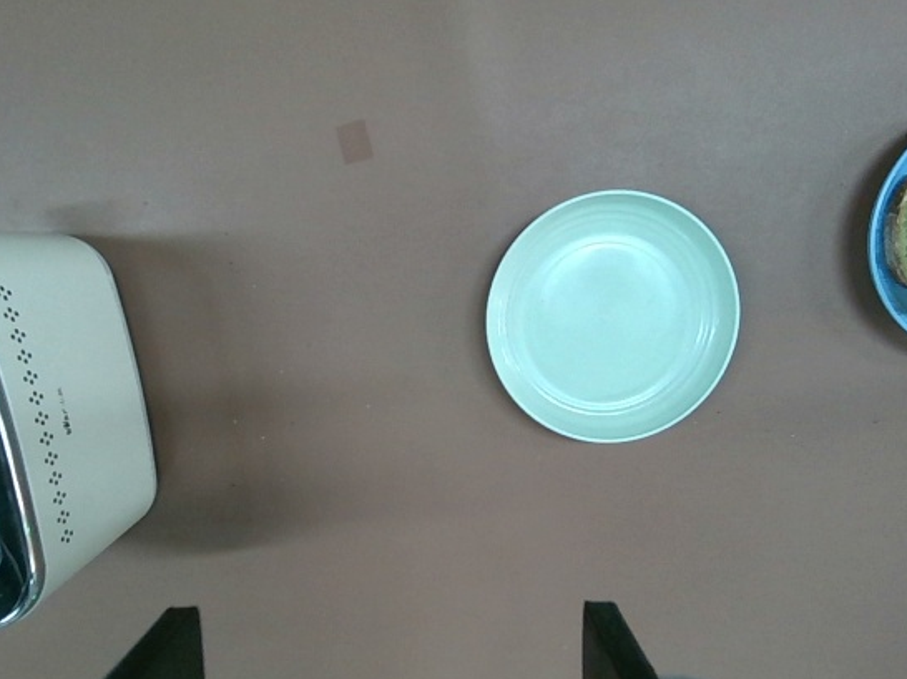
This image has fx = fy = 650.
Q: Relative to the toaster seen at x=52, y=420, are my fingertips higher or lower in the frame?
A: lower
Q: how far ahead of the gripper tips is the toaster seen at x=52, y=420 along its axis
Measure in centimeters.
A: 24.8
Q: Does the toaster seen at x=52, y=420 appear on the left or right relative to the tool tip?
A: left
